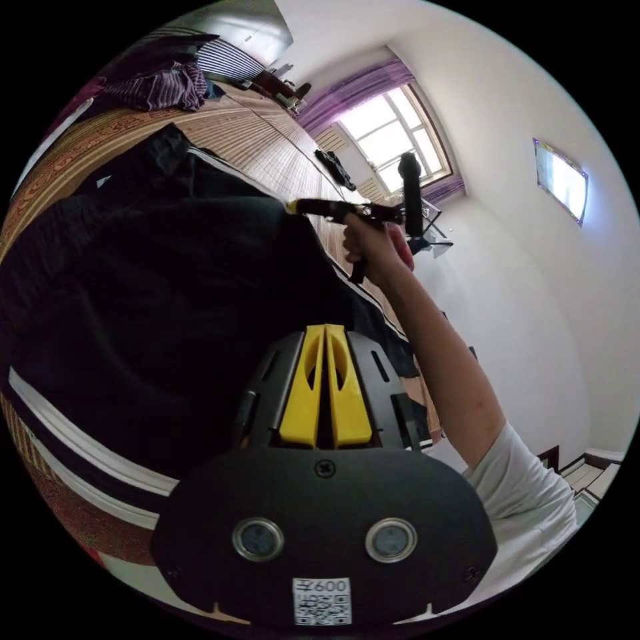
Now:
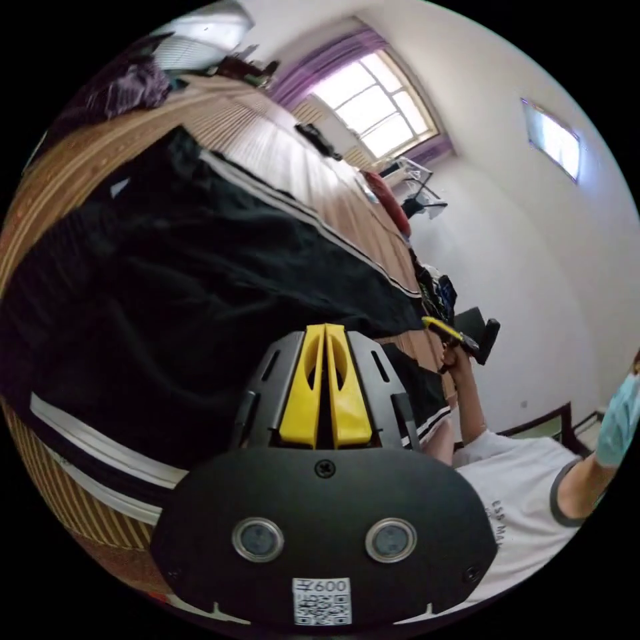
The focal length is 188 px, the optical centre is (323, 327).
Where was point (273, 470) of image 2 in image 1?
on the gripper
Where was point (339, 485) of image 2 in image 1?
on the gripper
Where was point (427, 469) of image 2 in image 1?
on the gripper
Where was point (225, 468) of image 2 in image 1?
on the gripper
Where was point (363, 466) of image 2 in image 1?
on the gripper
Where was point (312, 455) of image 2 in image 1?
on the gripper
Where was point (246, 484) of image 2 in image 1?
on the gripper
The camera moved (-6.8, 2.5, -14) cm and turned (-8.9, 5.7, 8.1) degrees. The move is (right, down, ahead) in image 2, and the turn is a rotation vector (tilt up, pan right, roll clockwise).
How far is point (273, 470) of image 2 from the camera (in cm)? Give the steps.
In image 1: it moves with the camera, so can't triangulate
Depth by eye ≈ 4.4 cm
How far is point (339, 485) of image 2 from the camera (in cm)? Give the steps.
In image 1: it moves with the camera, so can't triangulate
Depth by eye ≈ 4.1 cm
